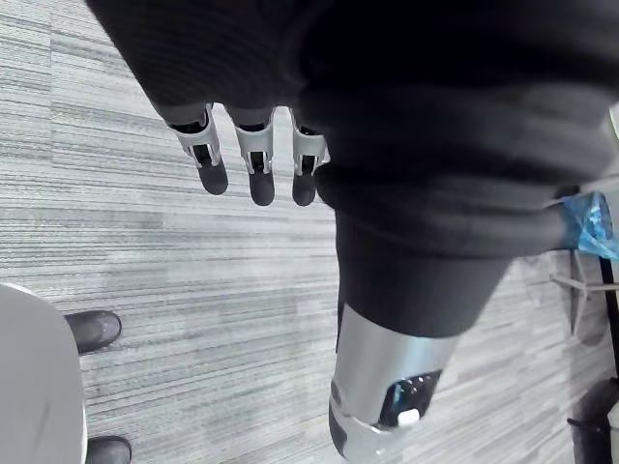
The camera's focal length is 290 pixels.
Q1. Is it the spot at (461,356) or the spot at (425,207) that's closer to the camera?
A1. spot at (425,207)

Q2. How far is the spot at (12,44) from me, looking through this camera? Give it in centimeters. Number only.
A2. 45.9

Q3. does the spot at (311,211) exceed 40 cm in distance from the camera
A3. yes

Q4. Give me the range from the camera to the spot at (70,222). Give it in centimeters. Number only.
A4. 48.0

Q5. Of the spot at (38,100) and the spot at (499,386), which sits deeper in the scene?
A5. spot at (499,386)

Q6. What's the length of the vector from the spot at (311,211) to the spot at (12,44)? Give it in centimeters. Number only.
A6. 60.4

